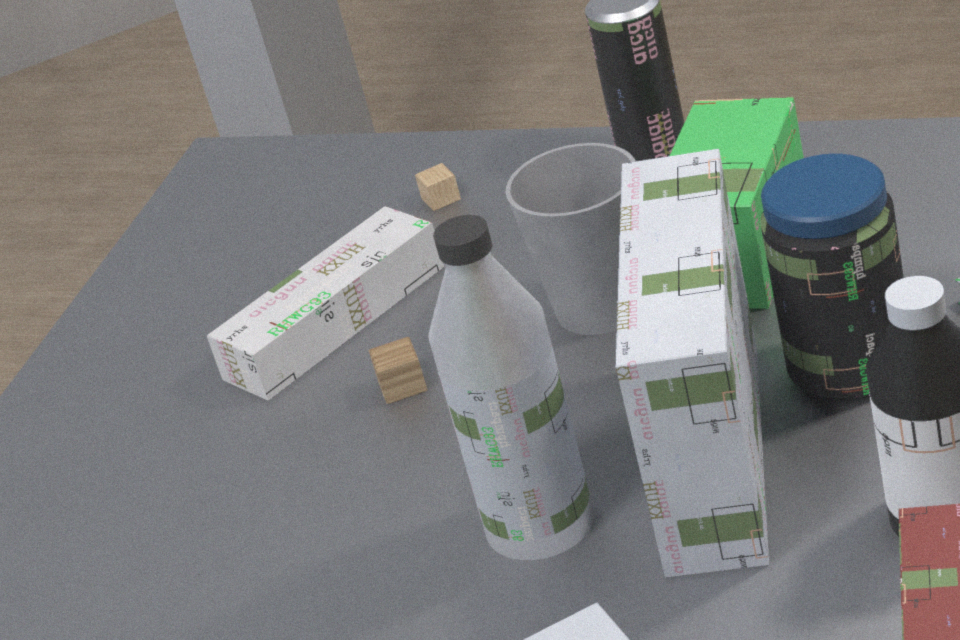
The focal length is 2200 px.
Operator: Is the spot at <92, 142> nearer the camera than the box at pixel <325, 302> is? Yes or no?
Robot: No.
Operator: How far away from the viewer does the can at pixel <636, 75> sit, in m? No need to be exact.
Robot: 1.5
Operator: Which is more close to camera, the cube at pixel <438, 186> or the jar at pixel <830, 268>?
Robot: jar
Operator: Which is further into the scene, the spot at <448, 125> or the spot at <597, 273>?
Robot: spot at <448, 125>
Operator: What depth does the camera see the spot at <536, 169> at, in m? No need to be exact.
Robot: 1.4
Operator: what depth is the spot at <645, 323> at
(in m) No need to be exact.
Robot: 1.2
Operator: Of the two, the spot at <909, 538> and the spot at <888, 196>, which is closest to the camera?
Robot: spot at <909, 538>
